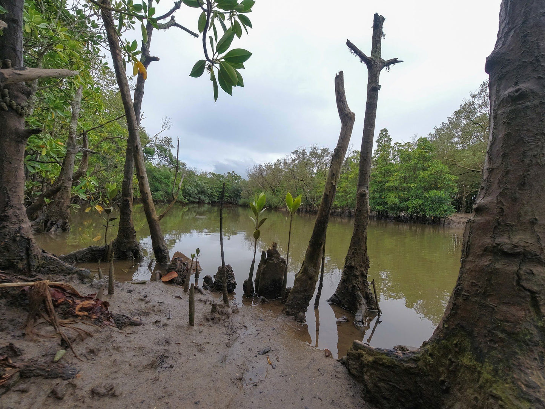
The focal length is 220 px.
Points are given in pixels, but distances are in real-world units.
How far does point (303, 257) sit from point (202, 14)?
6.75 meters

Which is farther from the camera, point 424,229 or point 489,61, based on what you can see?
point 424,229

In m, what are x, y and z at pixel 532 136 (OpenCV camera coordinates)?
(1.55, -0.40, 1.30)

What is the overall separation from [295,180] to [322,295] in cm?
2809

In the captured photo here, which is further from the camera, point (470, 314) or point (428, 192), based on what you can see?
point (428, 192)

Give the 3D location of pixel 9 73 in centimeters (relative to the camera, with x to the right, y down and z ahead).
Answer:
(-121, -60, 101)

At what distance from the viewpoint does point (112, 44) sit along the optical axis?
4176mm

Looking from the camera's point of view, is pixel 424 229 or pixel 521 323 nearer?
pixel 521 323

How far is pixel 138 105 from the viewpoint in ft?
18.9

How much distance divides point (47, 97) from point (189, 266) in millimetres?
3713

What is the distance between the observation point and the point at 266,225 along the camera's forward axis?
15500mm

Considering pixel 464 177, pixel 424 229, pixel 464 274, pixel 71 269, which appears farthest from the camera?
pixel 464 177

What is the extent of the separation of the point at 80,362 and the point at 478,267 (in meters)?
2.82

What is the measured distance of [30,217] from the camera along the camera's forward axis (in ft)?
19.7

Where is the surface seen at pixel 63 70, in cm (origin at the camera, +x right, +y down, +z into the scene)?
(-101, -65, 107)

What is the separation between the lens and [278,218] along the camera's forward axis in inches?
896

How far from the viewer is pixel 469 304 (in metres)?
1.38

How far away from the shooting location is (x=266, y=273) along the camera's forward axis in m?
4.14

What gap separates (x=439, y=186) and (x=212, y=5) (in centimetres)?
2455

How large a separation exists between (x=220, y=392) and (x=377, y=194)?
25.4 m

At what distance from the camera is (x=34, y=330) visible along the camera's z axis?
1.62 meters

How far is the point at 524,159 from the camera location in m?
1.30

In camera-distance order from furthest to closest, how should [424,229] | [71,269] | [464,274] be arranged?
[424,229] > [71,269] > [464,274]
